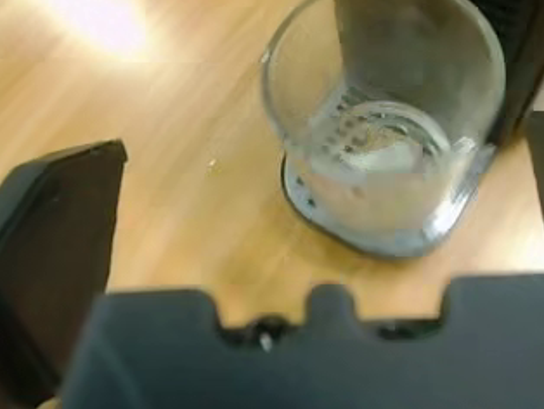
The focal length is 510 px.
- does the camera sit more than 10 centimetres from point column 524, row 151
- yep
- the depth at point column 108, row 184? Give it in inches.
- approx. 4.5 inches
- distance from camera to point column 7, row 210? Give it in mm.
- approx. 86 millimetres
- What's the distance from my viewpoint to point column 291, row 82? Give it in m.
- approx. 0.173 metres
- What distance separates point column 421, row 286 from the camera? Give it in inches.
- approx. 9.0 inches
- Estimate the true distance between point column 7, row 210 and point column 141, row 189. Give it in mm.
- approx. 190 millimetres
